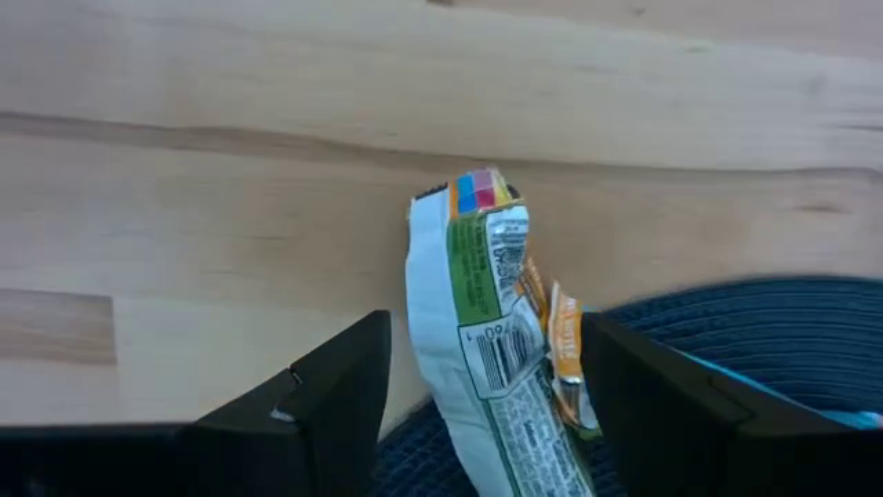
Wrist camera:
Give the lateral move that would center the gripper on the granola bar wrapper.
0.001 m to the left.

